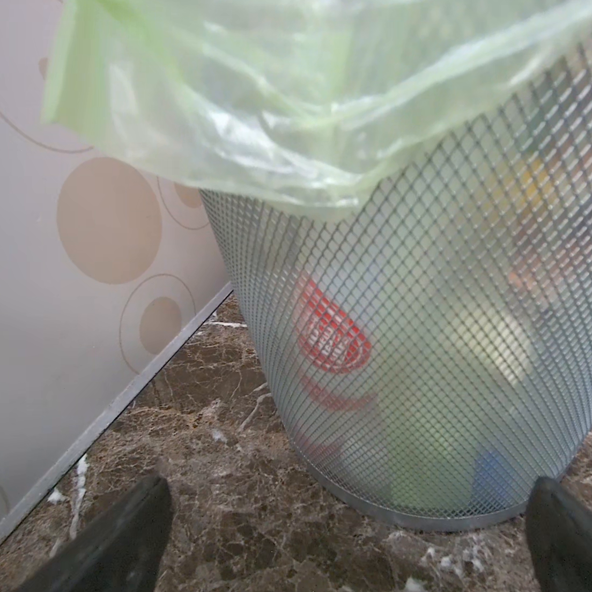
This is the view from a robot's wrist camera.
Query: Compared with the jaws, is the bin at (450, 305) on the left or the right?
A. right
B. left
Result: A. right
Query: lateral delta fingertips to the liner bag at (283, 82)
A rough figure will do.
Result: left by 1 cm
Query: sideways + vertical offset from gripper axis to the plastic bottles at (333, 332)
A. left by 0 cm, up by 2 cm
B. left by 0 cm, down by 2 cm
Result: A. left by 0 cm, up by 2 cm
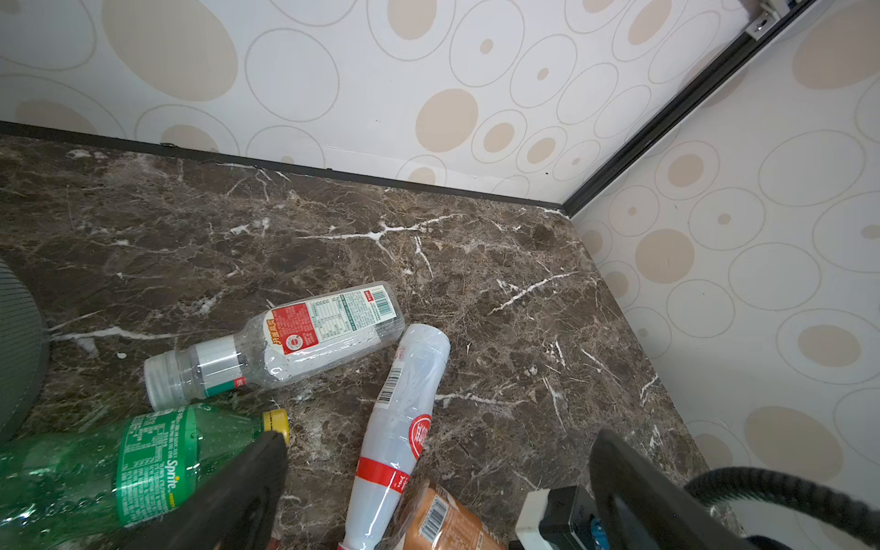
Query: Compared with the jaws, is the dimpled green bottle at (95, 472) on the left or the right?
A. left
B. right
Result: A. left
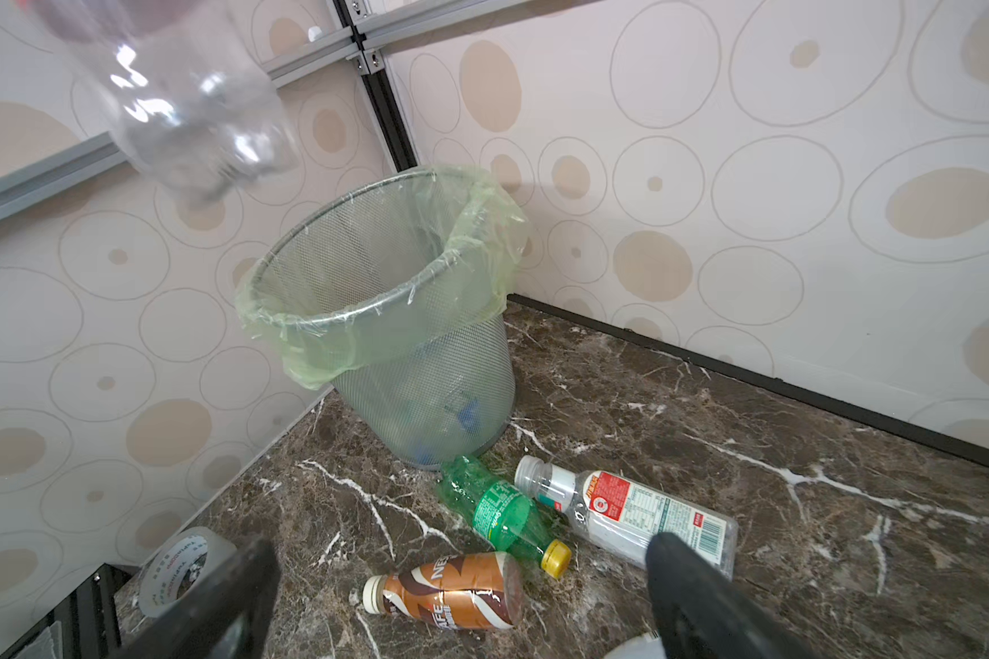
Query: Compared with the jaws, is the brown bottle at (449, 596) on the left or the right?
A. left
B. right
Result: A. left
